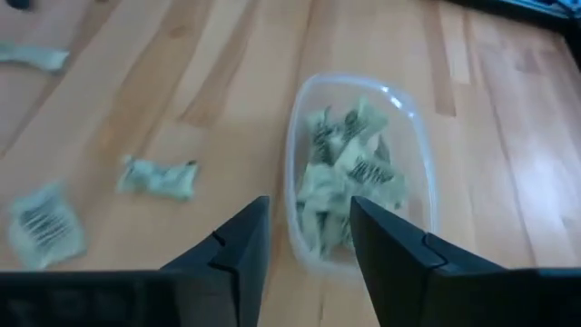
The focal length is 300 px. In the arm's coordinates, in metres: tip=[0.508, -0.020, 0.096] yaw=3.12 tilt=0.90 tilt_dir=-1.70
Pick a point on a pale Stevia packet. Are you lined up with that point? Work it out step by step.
Pale Stevia packet: pixel (45, 230)
Going straight down, the gripper lands at: (283, 268)
Error right in the picture: about -0.147 m
Error up in the picture: about 0.016 m
Picture right, in the arm's axes = (cos(yaw), sin(yaw)) = (cos(3.12), sin(3.12)) = (-1.000, 0.022)
Picture up, in the arm's axes = (-sin(yaw), cos(yaw)) = (-0.022, -1.000)
Move = error right * picture right + error up * picture up = -0.147 * (-1.000, 0.022) + 0.016 * (-0.022, -1.000) = (0.147, -0.019) m
Goal = tip + move = (0.508, -0.020) + (0.147, -0.019) = (0.655, -0.039) m
Distance to move = sqrt(0.147^2 + (-0.019)^2) = 0.148 m
Lined up (within 0.02 m)? 0.148 >= 0.02, so no
